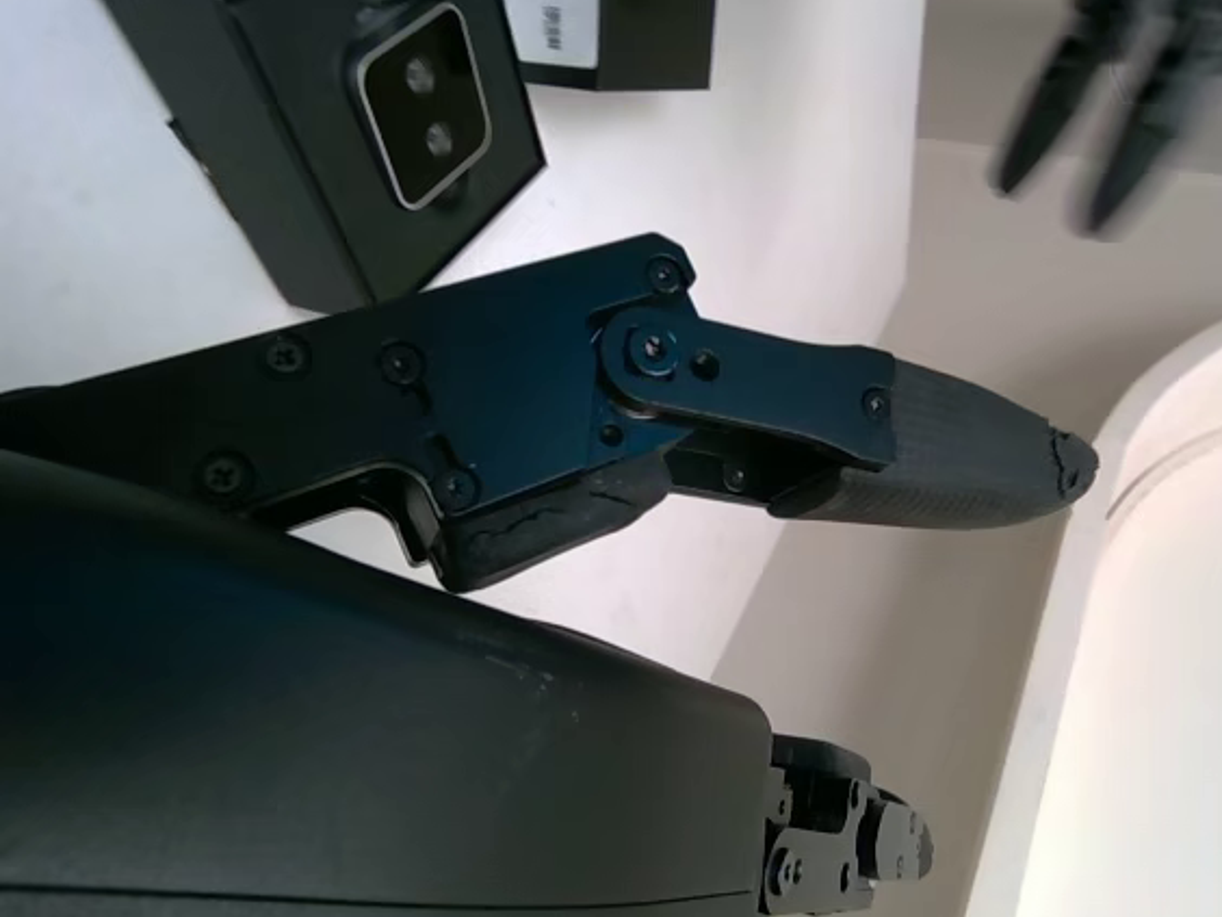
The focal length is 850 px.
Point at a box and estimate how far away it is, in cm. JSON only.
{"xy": [349, 100], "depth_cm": 20.3}
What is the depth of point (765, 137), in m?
0.549
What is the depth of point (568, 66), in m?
0.296
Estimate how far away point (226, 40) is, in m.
0.175
